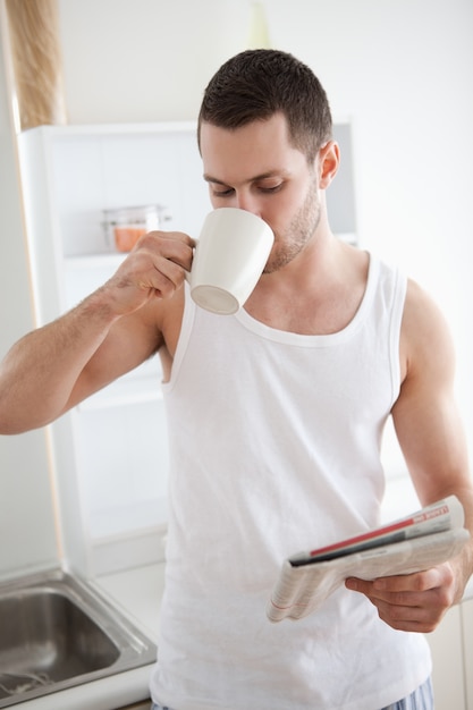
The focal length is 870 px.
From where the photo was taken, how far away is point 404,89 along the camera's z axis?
2.60m

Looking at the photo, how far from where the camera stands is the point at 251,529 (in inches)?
48.1

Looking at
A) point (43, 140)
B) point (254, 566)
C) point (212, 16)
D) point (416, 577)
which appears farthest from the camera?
point (212, 16)

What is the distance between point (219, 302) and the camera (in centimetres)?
101

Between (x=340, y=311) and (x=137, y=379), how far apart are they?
0.98m

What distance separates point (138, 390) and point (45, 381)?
0.91 meters

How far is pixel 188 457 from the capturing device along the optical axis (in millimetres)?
1255

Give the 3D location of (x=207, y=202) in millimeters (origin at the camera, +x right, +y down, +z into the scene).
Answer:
(-76, -393, 2242)

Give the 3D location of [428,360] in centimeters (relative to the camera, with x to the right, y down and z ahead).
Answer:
(29, 1, 131)

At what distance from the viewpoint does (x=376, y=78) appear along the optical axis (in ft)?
8.32

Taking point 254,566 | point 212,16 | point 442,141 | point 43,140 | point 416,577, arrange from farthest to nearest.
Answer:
point 442,141
point 212,16
point 43,140
point 254,566
point 416,577

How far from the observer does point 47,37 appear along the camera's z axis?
195 centimetres

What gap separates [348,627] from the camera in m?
1.25

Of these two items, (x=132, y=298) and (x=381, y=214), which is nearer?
(x=132, y=298)

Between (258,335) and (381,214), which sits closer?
(258,335)

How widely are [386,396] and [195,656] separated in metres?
0.46

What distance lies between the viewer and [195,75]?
2.24 metres

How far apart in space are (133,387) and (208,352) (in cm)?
89

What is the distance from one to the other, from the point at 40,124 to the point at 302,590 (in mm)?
1412

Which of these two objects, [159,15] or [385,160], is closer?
[159,15]

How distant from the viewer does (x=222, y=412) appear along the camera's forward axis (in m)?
1.24

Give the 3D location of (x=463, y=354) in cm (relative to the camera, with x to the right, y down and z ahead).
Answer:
(74, 0, 282)

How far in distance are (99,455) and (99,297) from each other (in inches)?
45.2
